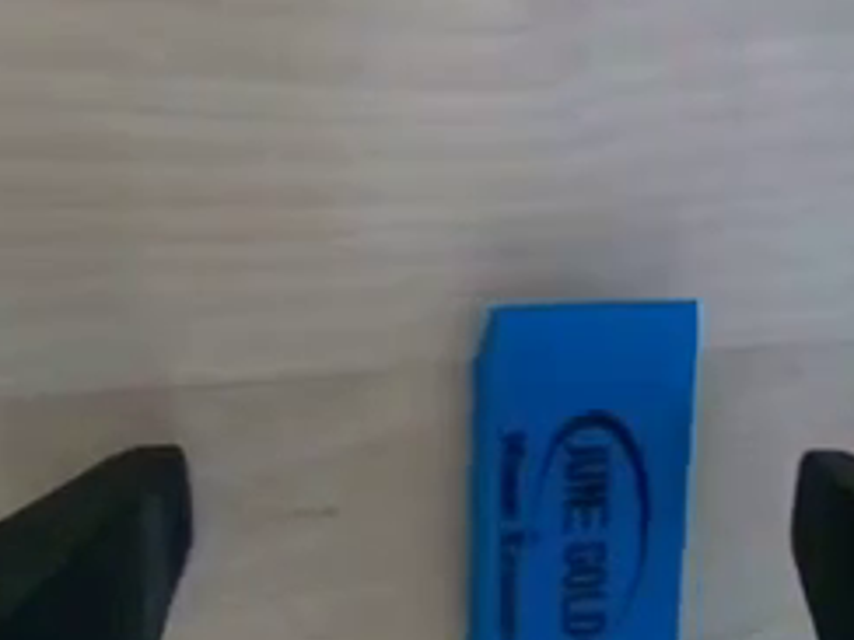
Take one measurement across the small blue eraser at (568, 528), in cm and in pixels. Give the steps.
Actual span ≈ 2.1 cm
Endpoints: (470, 525), (683, 533)
Span in pixels = √((683 − 470)² + (533 − 525)²) = 213 px
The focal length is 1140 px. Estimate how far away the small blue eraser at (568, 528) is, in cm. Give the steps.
Distance = focal length × actual span / span in pixels = 1140 × 2.1 / 213 = 11.2 cm
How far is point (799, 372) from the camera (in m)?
0.12
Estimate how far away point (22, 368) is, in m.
0.10
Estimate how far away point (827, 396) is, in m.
0.12
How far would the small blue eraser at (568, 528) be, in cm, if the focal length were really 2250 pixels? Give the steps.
Distance = focal length × actual span / span in pixels = 2250 × 2.1 / 213 = 22.2 cm
